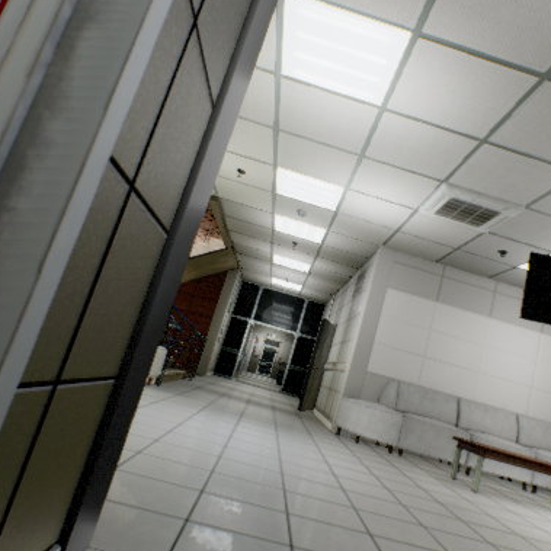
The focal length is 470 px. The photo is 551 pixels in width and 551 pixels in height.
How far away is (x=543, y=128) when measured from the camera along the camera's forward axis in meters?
3.75

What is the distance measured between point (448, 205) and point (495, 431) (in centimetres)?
409

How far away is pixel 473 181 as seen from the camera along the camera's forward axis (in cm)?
495

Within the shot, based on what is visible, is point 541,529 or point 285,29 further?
point 541,529

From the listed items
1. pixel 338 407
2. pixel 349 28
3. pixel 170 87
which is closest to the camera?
pixel 170 87

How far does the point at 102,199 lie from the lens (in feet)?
3.57

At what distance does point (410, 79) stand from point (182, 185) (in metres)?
2.84

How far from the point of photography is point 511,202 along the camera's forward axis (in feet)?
16.9

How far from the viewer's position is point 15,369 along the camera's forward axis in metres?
0.89

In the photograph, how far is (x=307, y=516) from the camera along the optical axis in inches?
105

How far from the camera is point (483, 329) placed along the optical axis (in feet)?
25.8

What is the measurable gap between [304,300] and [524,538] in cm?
1260

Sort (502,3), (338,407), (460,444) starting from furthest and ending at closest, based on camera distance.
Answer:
(338,407) > (460,444) > (502,3)

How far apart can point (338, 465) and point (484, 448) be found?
1.94m

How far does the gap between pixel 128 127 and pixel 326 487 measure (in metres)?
3.20

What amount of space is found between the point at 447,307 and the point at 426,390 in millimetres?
1506

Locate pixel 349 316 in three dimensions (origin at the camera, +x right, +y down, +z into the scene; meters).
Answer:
(1.61, 0.87, 9.64)

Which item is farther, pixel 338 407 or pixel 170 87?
pixel 338 407

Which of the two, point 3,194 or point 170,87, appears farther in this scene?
point 170,87

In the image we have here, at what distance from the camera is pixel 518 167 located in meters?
4.42

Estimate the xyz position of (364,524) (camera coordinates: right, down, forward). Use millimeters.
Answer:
(562, 1541, 2807)

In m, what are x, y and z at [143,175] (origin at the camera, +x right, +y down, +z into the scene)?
(-0.34, -0.26, 1.28)

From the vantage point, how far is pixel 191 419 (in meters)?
5.12
